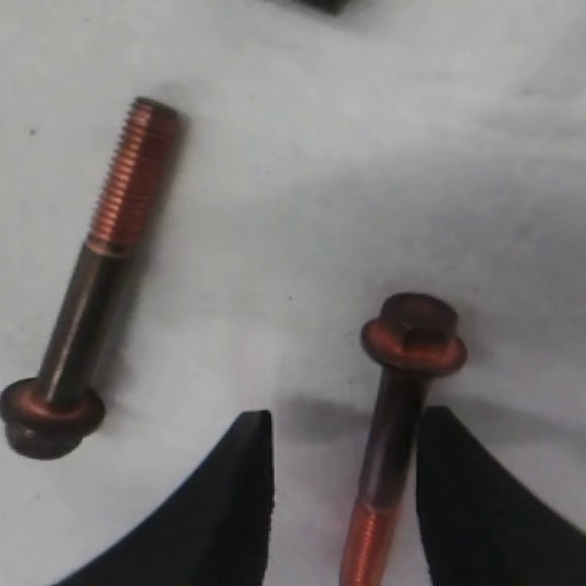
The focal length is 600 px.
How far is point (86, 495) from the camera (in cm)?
14.0
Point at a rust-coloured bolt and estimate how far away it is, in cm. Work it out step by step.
Location: (50, 409)
Edge pixels: (29, 456), (180, 122)
Size in the image = sqrt((180 - 29)^2 + (456 - 122)^2) = 367 px
Real size ≈ 7.1 cm
Depth = focal length * real size / size in the image = 600 * 7.1 / 367 = 11.6 cm
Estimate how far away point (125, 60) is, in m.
0.111
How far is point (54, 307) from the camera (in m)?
0.127
